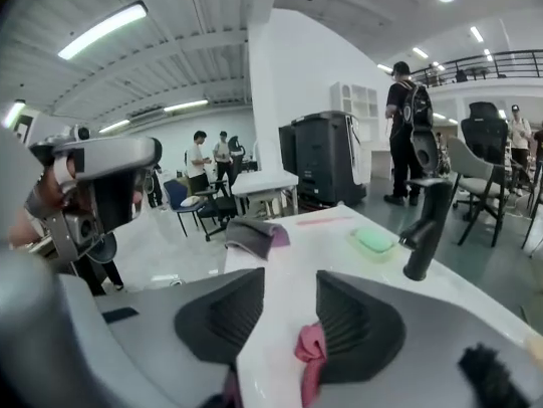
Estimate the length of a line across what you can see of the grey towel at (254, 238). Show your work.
Physical size ≈ 16.1 cm
Edge pixels: (226, 234), (289, 244)
Size in pixels = √((289 - 226)² + (244 - 234)²) = 64 px
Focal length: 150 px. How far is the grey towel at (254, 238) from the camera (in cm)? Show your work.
Distance from the camera = focal length × physical size / size in pixels = 150 × 16.1 / 64 = 37.7 cm
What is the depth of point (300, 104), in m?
2.290
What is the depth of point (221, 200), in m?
1.815
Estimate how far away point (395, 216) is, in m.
1.323
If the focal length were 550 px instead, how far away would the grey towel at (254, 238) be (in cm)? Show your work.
Distance from the camera = focal length × physical size / size in pixels = 550 × 16.1 / 64 = 138.4 cm
